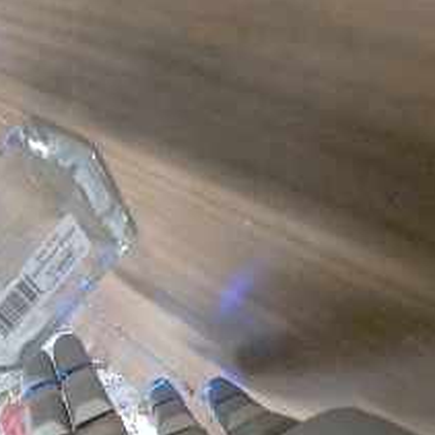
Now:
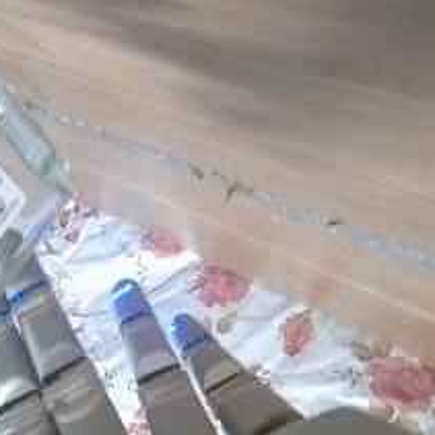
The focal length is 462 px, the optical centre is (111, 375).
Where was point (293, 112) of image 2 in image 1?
[263, 398]
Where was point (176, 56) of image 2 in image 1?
[178, 325]
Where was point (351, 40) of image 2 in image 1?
[302, 386]
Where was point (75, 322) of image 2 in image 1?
out of view
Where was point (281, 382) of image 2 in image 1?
out of view
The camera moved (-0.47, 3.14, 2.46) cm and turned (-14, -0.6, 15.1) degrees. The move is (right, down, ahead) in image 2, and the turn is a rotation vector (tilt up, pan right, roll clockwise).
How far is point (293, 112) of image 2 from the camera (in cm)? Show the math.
Same point in image 1: (263, 398)
Lens distortion: small, but non-square pixels can throw off triangulation
Depth by eye ≈ 16.5 cm
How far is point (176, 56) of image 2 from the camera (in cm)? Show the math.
Same point in image 1: (178, 325)
Lens distortion: small, but non-square pixels can throw off triangulation
Depth by eye ≈ 17.1 cm
